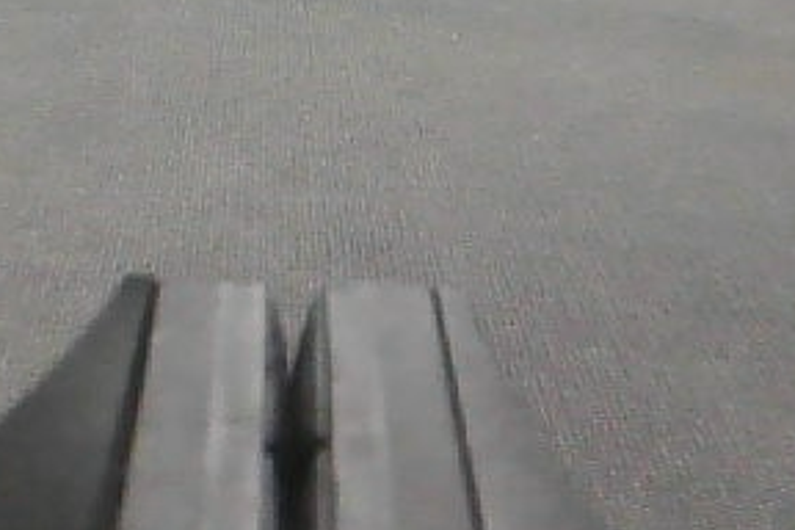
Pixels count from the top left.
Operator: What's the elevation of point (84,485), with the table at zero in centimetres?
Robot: 16.1
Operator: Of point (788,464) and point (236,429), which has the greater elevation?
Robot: point (236,429)
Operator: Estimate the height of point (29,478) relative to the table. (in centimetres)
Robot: 16.0
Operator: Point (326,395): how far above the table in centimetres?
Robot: 15.7
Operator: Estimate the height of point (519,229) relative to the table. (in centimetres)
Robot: 0.0
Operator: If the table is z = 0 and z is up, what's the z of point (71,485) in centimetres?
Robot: 16.1
